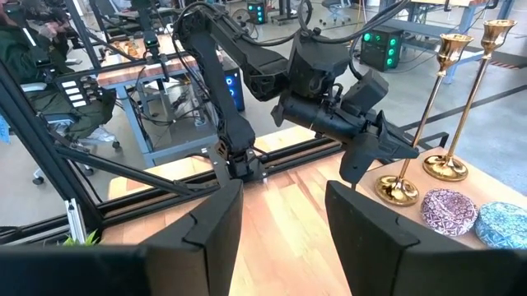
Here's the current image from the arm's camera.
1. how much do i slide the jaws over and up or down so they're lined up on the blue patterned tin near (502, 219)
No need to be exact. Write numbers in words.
right: twenty-nine centimetres, down: fifteen centimetres
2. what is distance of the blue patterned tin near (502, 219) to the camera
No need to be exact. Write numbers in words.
thirty-four centimetres
